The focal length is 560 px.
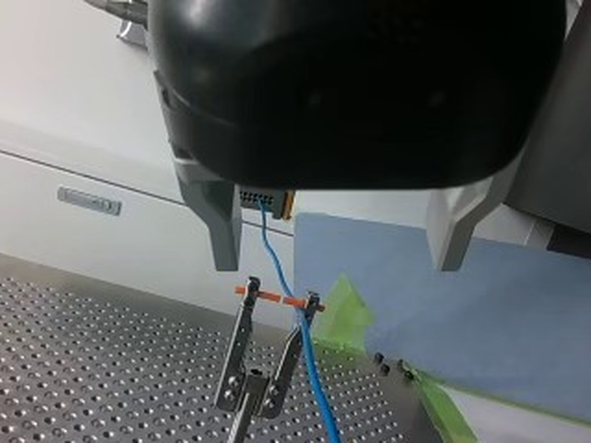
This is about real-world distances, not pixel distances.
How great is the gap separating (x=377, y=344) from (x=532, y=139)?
695mm

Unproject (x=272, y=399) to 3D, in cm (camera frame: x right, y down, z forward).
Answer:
(-1.1, 8.3, 26.0)

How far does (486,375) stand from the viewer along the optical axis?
79.8cm

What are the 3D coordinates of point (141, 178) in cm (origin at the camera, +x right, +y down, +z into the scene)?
(-30.9, -8.7, 112.6)

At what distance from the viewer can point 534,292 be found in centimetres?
102.3

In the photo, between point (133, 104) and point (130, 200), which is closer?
point (130, 200)

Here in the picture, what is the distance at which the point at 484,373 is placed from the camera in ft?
2.637

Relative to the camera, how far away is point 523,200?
1249 millimetres

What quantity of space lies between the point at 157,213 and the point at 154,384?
0.669 m

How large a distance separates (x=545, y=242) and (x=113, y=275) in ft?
3.248

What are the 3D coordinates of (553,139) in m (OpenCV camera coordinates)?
(0.536, -0.171, 1.182)

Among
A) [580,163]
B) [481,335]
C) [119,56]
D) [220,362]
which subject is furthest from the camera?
[119,56]

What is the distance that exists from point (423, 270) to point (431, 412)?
1.527 feet

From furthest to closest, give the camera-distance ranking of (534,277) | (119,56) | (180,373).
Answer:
(119,56), (534,277), (180,373)

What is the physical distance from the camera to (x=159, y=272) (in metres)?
1.121

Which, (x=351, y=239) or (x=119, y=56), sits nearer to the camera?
(x=351, y=239)

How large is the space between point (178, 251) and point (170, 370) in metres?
0.635

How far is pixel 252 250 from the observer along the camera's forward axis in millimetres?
1122

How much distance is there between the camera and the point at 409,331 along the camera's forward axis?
2.832ft

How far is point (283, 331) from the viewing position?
676 mm

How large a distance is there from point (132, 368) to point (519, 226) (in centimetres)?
109.1

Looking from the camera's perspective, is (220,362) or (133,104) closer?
(220,362)

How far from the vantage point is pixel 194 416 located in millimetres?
437
